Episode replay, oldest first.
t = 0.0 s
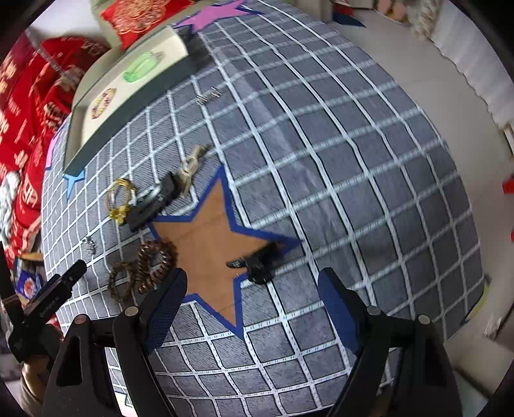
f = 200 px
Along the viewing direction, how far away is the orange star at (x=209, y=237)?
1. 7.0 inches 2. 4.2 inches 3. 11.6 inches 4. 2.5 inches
1
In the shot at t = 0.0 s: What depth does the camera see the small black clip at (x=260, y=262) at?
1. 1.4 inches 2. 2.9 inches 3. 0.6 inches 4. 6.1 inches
4
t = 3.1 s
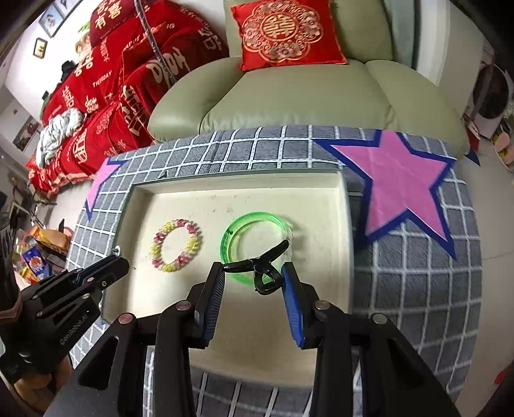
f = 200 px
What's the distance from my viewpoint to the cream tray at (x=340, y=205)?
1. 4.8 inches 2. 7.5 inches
2
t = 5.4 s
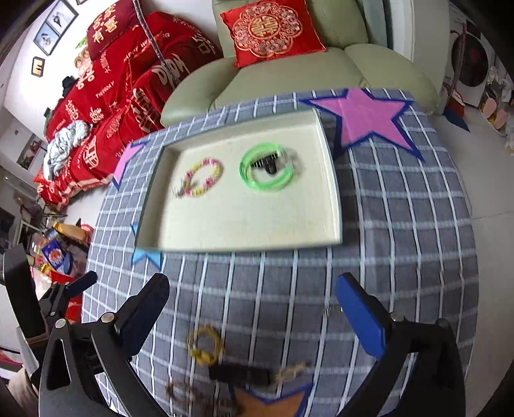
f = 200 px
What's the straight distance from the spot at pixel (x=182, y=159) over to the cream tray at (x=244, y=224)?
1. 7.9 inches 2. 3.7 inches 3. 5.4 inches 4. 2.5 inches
1
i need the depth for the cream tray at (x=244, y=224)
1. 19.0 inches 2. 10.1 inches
2
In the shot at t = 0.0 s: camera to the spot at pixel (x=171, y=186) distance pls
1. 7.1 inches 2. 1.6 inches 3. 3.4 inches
1
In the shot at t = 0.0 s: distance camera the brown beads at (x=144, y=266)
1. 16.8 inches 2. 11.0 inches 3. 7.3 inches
3
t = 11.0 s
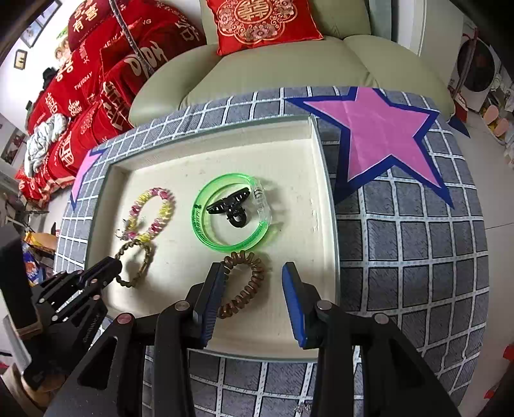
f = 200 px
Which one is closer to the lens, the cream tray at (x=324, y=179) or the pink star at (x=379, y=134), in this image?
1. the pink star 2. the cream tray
2
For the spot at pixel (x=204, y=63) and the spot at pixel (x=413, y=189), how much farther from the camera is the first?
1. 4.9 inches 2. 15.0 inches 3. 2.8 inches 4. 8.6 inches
2
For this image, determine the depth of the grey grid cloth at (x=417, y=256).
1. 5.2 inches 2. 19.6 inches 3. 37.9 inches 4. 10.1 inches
1
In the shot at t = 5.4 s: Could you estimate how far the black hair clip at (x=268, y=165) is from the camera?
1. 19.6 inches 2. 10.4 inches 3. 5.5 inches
2
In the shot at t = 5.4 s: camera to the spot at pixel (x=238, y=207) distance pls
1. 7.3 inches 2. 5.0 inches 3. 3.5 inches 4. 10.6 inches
4
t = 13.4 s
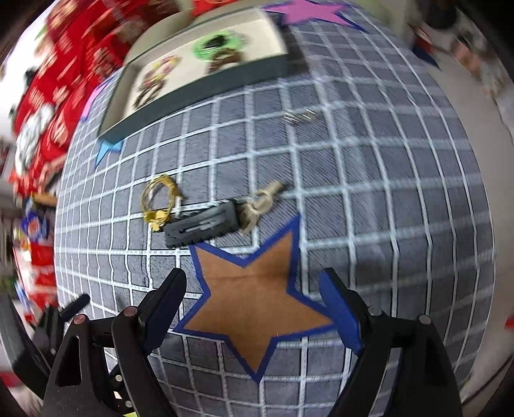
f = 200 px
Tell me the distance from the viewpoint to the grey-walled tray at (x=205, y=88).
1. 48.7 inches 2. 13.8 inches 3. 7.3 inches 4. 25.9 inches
3
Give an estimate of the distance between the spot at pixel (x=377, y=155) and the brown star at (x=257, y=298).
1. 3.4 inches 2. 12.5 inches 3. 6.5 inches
3
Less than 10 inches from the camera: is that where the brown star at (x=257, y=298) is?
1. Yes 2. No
1
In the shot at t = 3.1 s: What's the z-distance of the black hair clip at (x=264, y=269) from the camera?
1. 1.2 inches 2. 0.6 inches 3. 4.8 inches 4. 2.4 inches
3
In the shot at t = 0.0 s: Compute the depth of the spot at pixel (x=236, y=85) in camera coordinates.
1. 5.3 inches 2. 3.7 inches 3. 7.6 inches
3
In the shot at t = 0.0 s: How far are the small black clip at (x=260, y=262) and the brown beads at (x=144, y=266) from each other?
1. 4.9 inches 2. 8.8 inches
1
